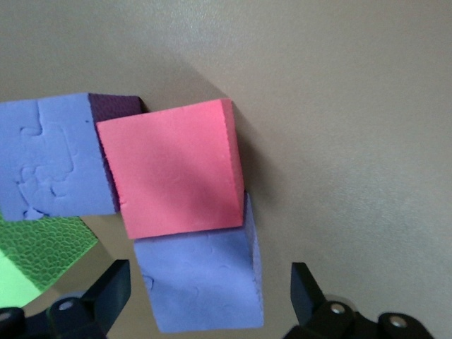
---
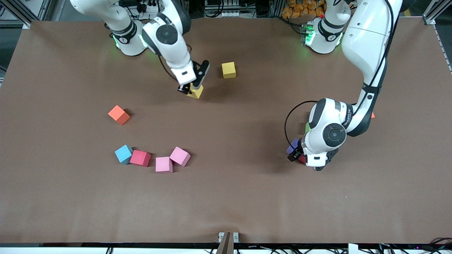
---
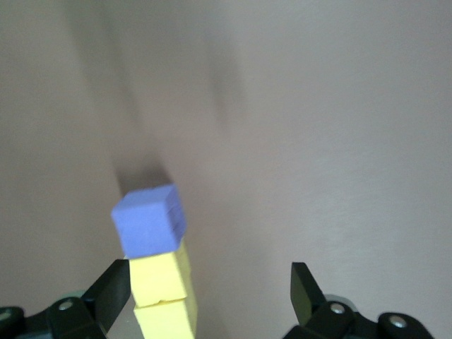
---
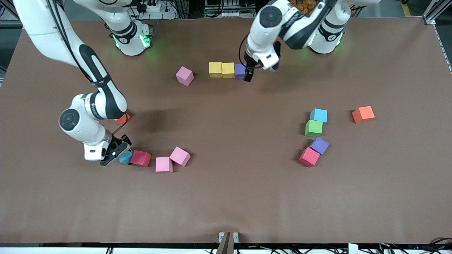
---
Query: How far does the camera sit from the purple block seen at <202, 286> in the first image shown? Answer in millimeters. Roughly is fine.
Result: 144
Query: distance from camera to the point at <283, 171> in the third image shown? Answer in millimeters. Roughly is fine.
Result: 319
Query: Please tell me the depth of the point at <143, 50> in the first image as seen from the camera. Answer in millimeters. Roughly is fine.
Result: 171
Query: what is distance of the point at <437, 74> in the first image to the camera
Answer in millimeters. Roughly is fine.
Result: 161
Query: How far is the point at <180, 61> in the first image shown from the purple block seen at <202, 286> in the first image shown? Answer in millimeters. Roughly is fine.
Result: 133
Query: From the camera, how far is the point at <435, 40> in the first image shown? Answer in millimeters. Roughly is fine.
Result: 157
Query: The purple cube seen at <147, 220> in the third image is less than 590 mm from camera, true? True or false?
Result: True
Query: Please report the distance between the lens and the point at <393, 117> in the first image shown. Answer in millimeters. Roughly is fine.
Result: 169
